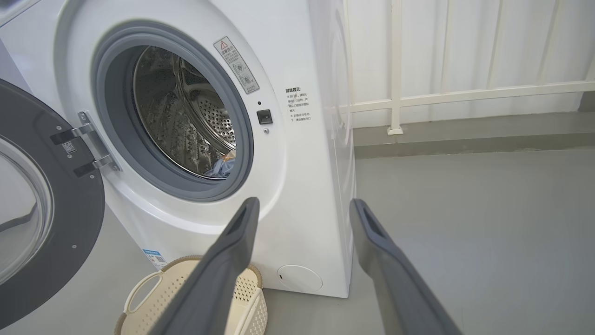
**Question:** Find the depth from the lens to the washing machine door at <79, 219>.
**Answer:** 17.3 inches

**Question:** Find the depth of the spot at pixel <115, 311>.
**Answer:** 24.4 inches

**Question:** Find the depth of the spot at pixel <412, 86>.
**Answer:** 40.4 inches

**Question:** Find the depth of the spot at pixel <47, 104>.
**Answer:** 16.8 inches

